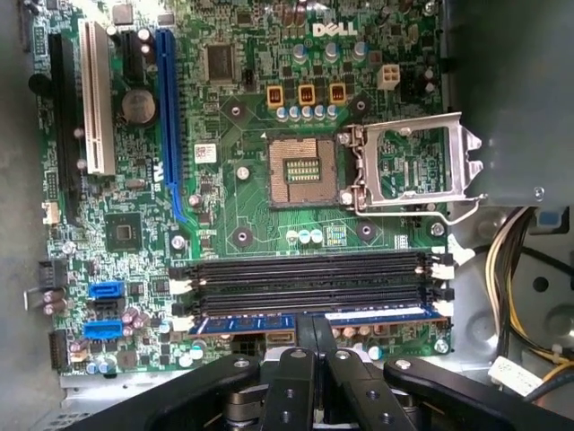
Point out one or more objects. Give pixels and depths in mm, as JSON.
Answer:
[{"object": "ram", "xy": [359, 316], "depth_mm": 187}]

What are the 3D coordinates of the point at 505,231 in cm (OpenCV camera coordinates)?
(12.8, 0.7, 20.6)

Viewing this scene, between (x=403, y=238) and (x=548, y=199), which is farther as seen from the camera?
(x=403, y=238)

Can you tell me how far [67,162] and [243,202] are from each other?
103 millimetres

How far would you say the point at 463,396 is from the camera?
3.52 inches

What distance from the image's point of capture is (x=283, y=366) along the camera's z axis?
0.10 m

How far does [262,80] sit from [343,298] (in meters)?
0.14

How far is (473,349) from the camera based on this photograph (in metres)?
0.23

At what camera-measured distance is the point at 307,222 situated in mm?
215

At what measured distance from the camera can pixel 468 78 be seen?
7.80 inches

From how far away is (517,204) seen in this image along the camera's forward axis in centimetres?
16.3

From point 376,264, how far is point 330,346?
0.09 m

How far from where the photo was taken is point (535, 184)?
15.0 centimetres

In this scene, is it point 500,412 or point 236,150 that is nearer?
point 500,412

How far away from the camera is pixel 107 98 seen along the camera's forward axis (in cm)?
20.6

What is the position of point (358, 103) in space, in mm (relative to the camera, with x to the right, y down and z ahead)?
(42, -69, 212)

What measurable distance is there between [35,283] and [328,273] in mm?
173
